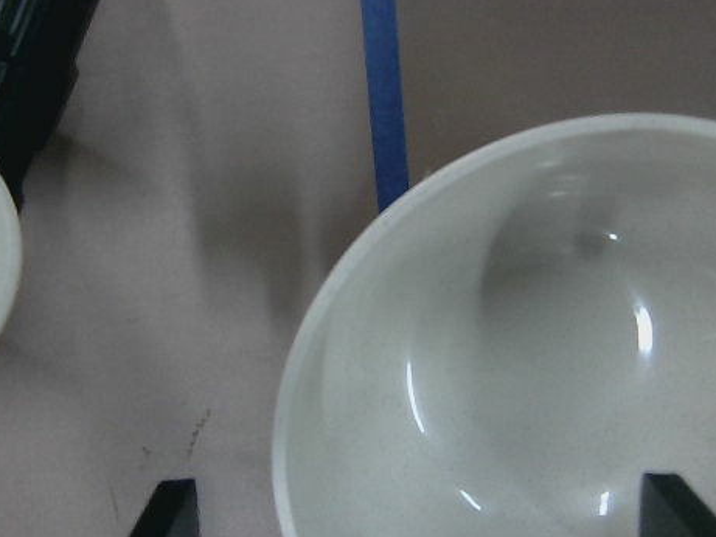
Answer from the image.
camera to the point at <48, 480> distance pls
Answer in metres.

0.237 metres.

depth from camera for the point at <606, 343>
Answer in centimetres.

22.6 centimetres.

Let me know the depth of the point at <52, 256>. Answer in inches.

8.6 inches.

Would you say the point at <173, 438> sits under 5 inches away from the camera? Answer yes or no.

No.

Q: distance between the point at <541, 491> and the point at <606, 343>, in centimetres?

5.2 centimetres.

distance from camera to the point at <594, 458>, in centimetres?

23.4 centimetres.

